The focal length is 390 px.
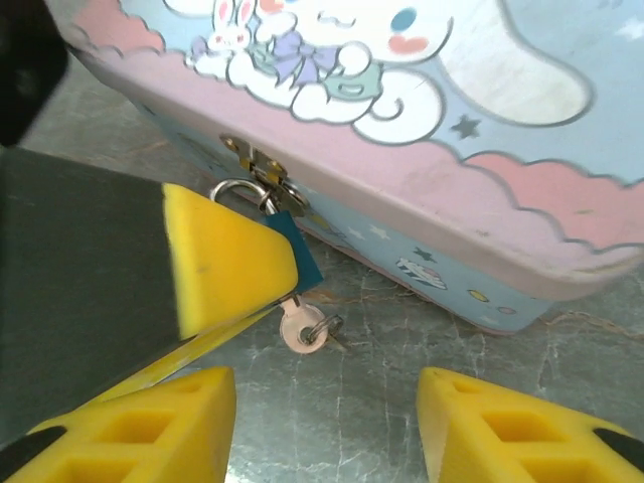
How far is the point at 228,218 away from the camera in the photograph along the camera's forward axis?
9.6 cm

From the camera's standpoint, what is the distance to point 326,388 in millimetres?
156

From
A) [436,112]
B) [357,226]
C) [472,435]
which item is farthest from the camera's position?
[357,226]

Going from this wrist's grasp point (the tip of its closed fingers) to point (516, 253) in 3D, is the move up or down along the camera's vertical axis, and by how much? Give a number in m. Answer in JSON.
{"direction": "up", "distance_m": 0.032}

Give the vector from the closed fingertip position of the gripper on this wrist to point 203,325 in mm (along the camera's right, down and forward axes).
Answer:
(-26, -17, -13)

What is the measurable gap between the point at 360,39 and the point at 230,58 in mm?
36

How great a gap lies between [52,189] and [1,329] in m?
0.028

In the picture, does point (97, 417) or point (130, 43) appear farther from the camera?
point (130, 43)

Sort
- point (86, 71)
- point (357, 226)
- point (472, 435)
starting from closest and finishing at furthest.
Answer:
point (472, 435)
point (357, 226)
point (86, 71)

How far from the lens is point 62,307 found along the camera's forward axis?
7.3cm

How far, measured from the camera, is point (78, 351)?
0.071 metres

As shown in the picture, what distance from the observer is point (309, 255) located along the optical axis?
116 millimetres

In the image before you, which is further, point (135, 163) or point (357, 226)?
point (135, 163)

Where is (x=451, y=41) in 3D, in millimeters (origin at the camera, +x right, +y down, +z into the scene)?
(29, -46, 91)

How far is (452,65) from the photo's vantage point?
0.089 meters

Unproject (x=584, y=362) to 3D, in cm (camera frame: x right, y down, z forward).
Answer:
(9.0, 4.3, 13.6)

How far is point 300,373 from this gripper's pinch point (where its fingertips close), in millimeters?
71

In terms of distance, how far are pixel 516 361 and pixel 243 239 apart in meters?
0.109

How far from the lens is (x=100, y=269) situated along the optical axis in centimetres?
7.7

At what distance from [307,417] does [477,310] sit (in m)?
0.079

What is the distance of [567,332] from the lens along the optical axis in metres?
0.140

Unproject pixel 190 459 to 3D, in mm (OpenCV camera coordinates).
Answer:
(-23, 38, 66)

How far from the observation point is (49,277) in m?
0.074

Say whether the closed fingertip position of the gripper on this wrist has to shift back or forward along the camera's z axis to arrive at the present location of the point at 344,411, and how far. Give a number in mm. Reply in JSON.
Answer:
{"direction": "forward", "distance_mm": 58}

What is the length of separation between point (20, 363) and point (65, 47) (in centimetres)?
10.7

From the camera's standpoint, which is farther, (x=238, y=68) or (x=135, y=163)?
(x=135, y=163)
